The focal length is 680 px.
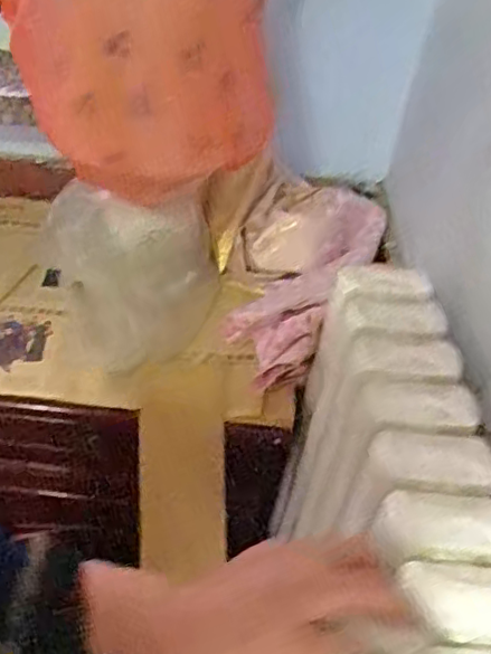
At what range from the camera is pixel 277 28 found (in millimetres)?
945

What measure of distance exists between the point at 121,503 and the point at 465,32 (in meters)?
0.764

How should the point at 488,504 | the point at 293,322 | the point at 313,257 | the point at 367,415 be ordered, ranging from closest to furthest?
the point at 488,504 < the point at 367,415 < the point at 293,322 < the point at 313,257

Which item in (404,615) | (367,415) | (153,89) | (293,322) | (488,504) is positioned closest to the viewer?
(404,615)

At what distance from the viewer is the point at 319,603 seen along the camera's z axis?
0.367 metres

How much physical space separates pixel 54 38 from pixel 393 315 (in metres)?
0.503

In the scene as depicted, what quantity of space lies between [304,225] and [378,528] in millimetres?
543

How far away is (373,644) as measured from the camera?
377mm

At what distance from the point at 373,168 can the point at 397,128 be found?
0.064m

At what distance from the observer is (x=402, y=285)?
28.50 inches

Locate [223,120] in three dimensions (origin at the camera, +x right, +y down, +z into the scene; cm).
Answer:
(-2.7, -21.4, 74.7)

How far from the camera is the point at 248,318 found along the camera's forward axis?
2.697 feet

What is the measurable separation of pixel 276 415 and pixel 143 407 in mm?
156

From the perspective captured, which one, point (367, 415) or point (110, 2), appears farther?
point (110, 2)

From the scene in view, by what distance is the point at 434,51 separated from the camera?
0.994m

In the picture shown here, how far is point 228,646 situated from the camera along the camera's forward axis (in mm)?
359

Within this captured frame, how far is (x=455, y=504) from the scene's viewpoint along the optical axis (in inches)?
19.88

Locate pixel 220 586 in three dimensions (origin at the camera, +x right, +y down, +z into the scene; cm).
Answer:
(-1.4, 15.3, 38.7)

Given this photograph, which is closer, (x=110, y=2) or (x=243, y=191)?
(x=110, y=2)

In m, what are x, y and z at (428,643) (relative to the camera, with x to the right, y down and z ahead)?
(0.103, 0.179, 0.379)

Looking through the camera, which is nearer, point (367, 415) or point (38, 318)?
point (367, 415)

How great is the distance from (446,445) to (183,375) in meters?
0.361

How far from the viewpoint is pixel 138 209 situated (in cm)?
83.8
